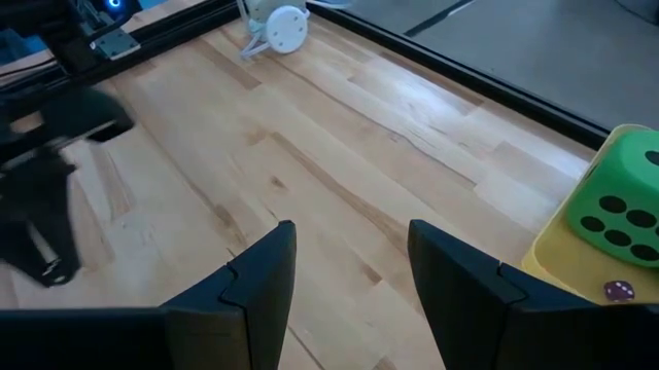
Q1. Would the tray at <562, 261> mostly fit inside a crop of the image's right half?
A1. Yes.

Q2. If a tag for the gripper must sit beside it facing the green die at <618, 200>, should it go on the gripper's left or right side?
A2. Right.

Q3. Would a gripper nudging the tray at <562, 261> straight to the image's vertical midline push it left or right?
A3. Left.

